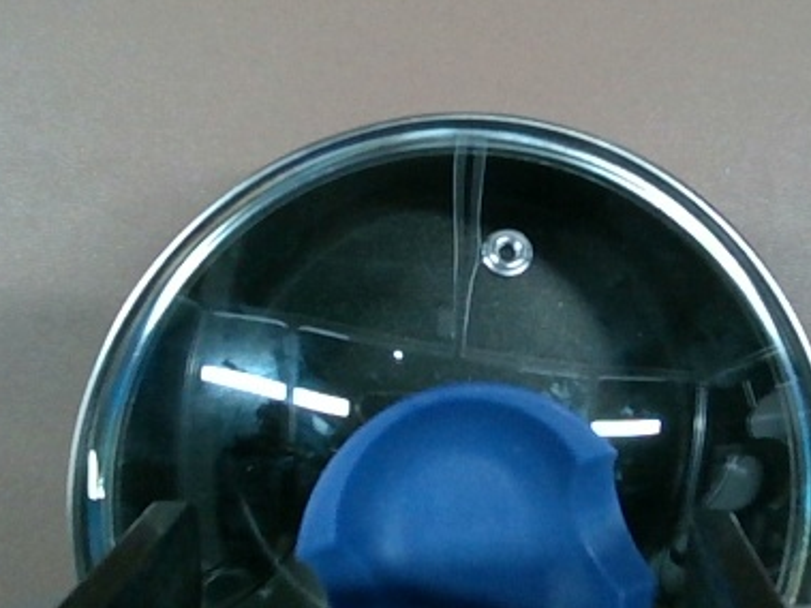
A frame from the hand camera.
Quick one: lateral offset from the jaws to the blue knob located at (473, 544)? Right by 0.7 cm.
As viewed from the wrist camera, by how much is the blue knob located at (473, 544) above or below the gripper's line? Up by 1.6 cm.
